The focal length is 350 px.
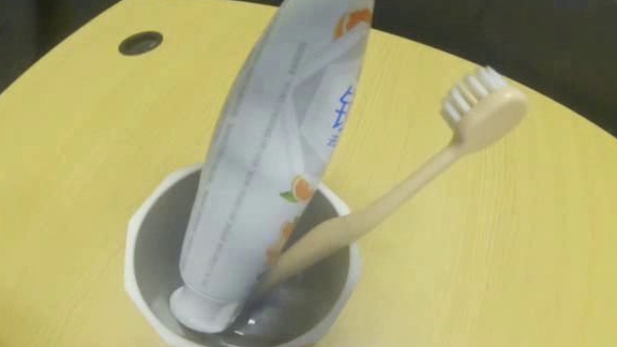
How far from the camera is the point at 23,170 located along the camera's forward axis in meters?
0.244

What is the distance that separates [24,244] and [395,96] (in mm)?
355

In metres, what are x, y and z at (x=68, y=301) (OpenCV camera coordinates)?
(-0.157, 0.093, 0.178)

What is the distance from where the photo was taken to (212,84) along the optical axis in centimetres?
31.4

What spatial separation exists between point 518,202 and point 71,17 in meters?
1.000

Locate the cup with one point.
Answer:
(310, 300)

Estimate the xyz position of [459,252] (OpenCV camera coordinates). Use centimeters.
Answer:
(11.0, 5.8, 23.1)

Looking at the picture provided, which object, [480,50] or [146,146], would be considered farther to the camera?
[480,50]

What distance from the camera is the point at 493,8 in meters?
0.354

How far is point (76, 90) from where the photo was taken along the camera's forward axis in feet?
1.025

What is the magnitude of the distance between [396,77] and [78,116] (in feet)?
1.048

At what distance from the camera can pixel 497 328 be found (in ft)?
0.636

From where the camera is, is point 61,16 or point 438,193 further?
point 61,16

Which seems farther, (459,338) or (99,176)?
(99,176)

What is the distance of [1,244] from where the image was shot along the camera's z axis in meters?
0.197

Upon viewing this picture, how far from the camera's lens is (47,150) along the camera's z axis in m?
0.260

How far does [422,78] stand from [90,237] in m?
0.348

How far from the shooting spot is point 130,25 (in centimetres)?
39.3
